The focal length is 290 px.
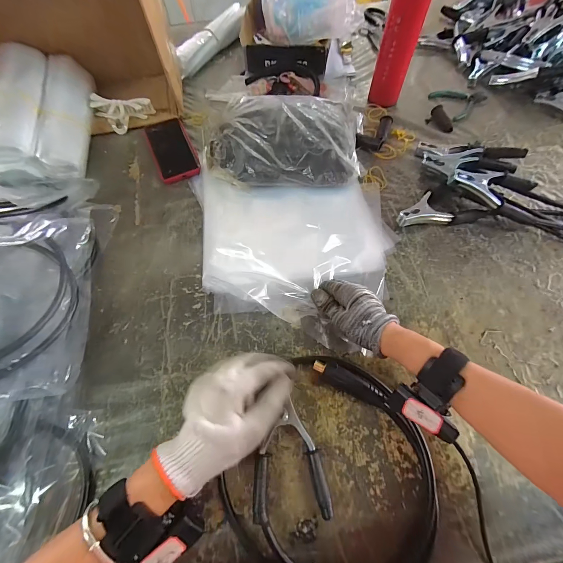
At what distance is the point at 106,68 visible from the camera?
0.634 metres

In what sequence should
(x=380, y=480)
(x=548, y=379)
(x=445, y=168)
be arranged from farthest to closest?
(x=445, y=168)
(x=548, y=379)
(x=380, y=480)

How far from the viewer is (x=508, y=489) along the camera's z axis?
312mm

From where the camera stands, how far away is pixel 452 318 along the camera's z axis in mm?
402

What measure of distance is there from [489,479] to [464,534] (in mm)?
64

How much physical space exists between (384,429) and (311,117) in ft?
1.603

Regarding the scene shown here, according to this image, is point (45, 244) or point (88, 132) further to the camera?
point (88, 132)

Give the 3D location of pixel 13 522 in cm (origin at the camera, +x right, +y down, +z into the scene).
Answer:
(-26.3, 23.6, 28.0)

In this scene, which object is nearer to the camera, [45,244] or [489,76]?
[45,244]

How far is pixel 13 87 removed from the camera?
52.2cm

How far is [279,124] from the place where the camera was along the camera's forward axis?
19.63 inches

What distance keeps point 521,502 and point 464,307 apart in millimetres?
225

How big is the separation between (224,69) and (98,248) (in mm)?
553

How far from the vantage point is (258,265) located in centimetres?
41.3

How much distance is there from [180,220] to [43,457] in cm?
35.8

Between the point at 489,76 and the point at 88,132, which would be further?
the point at 489,76

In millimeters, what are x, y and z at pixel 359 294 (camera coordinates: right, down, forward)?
(94, 15, 343)

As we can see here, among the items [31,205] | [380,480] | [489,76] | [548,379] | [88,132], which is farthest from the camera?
[489,76]

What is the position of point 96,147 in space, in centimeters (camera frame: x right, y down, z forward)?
(-37.1, -26.8, 57.3)

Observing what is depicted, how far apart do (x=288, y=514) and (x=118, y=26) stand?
86.8 cm

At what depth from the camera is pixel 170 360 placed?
0.383 metres

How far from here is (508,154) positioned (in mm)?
467

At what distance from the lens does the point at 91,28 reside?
57.4cm
